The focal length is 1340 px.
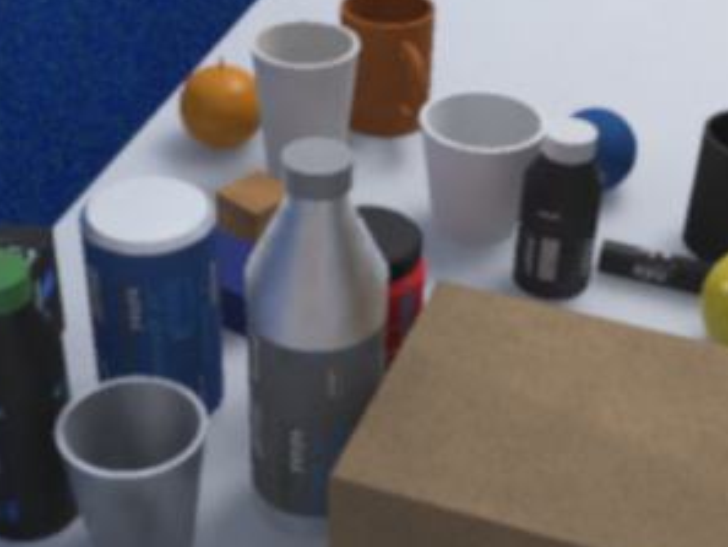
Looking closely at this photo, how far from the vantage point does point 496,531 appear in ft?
1.76

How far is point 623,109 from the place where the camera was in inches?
39.44

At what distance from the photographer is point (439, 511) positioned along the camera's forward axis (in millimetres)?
541

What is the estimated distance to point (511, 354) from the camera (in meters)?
0.62

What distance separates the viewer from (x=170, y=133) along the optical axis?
953mm

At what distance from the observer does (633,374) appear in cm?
61.2

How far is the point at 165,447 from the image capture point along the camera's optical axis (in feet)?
2.06

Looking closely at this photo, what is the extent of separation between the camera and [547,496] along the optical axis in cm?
54.6

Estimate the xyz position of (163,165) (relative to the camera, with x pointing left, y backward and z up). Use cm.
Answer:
(13.7, -91.7, 7.4)

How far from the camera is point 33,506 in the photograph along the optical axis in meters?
0.62
